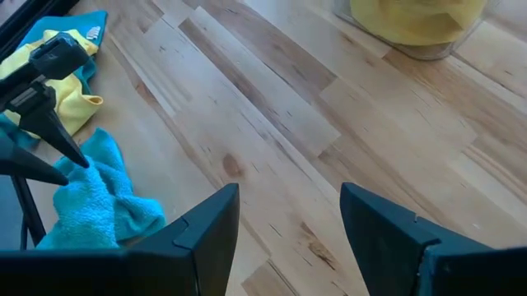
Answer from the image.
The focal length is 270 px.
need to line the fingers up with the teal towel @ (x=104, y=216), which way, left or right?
left
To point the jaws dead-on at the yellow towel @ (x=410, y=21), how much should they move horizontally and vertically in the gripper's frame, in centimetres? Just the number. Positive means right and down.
(13.1, -8.2)
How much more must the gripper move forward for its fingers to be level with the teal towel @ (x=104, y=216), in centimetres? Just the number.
12.7
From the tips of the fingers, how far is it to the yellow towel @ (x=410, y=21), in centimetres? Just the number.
25.2
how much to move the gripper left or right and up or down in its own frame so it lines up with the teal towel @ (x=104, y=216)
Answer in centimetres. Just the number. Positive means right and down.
(-17.4, 10.0)
